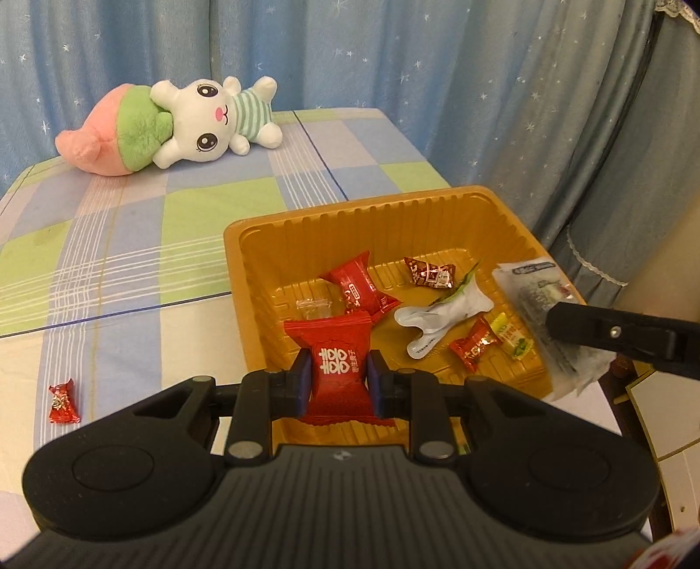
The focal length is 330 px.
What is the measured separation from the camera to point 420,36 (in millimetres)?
597

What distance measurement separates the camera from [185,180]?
1.301 feet

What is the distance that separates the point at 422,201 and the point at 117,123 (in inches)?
15.51

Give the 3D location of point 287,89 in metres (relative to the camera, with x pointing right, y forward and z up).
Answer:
(-0.119, 0.615, 0.406)

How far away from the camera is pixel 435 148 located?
33.96 inches

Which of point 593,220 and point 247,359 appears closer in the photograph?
point 247,359

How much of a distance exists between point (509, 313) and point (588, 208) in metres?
1.03

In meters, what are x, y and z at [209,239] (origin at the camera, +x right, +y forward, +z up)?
(-0.143, 0.330, 0.041)

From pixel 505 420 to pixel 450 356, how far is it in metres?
0.21

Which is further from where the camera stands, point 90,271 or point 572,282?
point 572,282

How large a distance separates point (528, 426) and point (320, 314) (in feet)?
0.73

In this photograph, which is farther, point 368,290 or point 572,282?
point 572,282

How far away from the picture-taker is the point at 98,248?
1.006 ft

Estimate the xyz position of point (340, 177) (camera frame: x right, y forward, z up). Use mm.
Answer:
(-2, 423, 134)

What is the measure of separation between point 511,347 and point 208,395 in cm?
26.1

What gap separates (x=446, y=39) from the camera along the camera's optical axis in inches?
23.79

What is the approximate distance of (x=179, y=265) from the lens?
304 mm

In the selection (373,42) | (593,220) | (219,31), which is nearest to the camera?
(219,31)

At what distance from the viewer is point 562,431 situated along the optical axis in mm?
57

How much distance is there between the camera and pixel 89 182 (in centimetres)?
38.8

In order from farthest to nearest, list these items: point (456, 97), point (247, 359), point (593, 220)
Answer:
point (593, 220) > point (456, 97) > point (247, 359)

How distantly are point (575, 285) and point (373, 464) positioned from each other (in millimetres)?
1325

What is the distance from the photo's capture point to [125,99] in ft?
1.07
